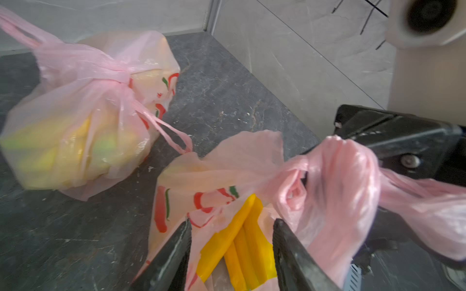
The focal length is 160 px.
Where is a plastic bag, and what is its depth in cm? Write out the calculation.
Pixel: (80, 132)
Endpoints: (95, 36), (95, 193)
Span in the image = 193 - 36 = 157 px
Real span: about 21.5 cm
Distance from the camera = focal length * real span / span in the image = 160 * 21.5 / 157 = 21.9 cm
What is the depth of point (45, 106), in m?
0.185
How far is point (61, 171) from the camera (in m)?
0.200
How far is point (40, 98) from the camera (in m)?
0.182
